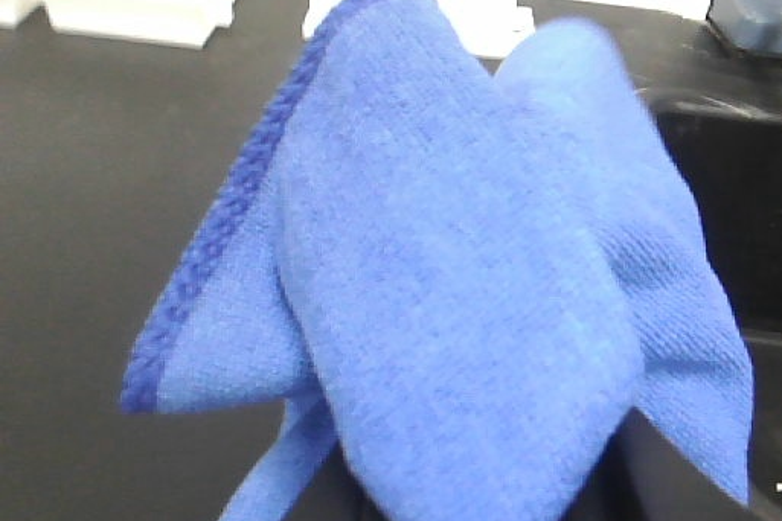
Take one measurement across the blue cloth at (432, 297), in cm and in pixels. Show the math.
Real size ~ 9.5 cm
Edge pixels: (124, 387), (696, 222)
Size in the image = sqrt((696 - 124)**2 + (387 - 222)**2) = 595 px
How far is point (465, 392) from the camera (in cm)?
9.1
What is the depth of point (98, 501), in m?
0.33
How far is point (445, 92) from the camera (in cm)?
11.3
